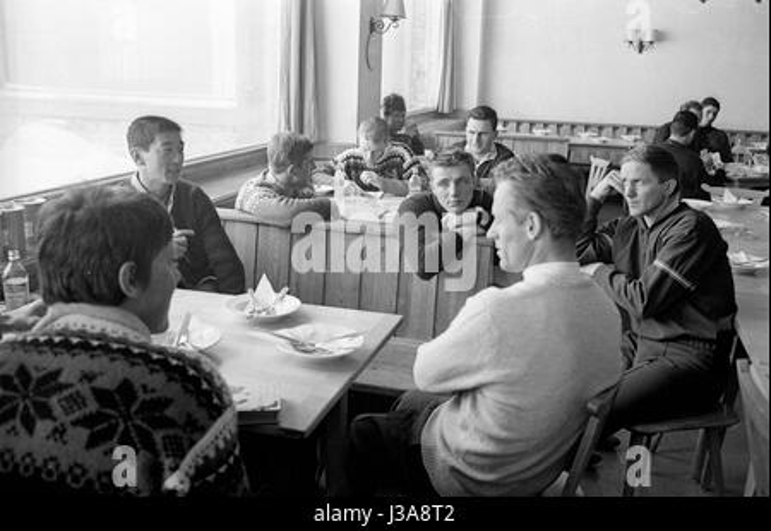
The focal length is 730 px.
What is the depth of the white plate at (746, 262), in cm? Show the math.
Edge pixels: (729, 262), (768, 263)
Actual span ≈ 13.6 cm
Apparent span = √((768 - 729)² + (263 - 262)²) = 39 px
Distance = focal length × actual span / apparent span = 730 × 13.6 / 39 = 254.6 cm
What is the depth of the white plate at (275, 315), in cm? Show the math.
Edge pixels: (226, 306), (301, 305)
Actual span ≈ 22.2 cm
Apparent span = √((301 - 226)² + (306 - 305)²) = 75 px
Distance = focal length × actual span / apparent span = 730 × 22.2 / 75 = 216.1 cm
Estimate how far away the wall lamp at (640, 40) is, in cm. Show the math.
Edge pixels: (625, 38), (655, 38)
Actual span ≈ 34.5 cm
Apparent span = 655 - 625 = 30 px
Distance = focal length × actual span / apparent span = 730 × 34.5 / 30 = 839.5 cm
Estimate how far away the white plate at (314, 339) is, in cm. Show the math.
Edge pixels: (277, 341), (363, 341)
Actual span ≈ 22.9 cm
Apparent span = 363 - 277 = 86 px
Distance = focal length × actual span / apparent span = 730 × 22.9 / 86 = 194.4 cm
